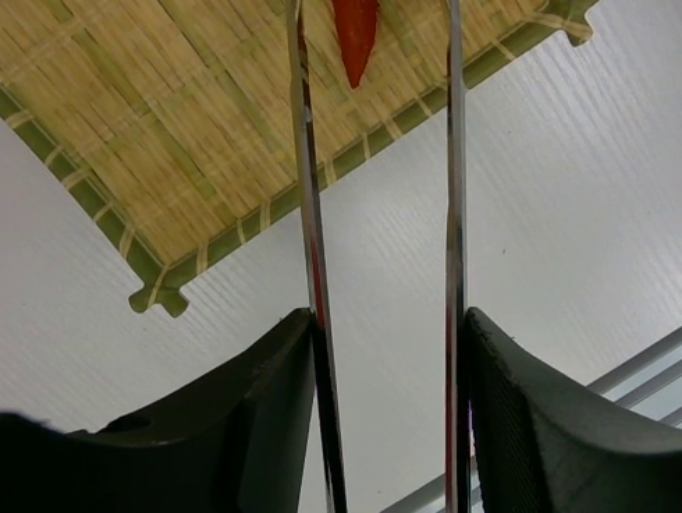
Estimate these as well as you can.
Input: Depth of the surface at (56,407) from the viewer, in centimetres? Reply in plain English.
Output: The depth is 28.6 cm.
Input: Where in the image can you see a square yellow bamboo mat?
Output: (139,126)
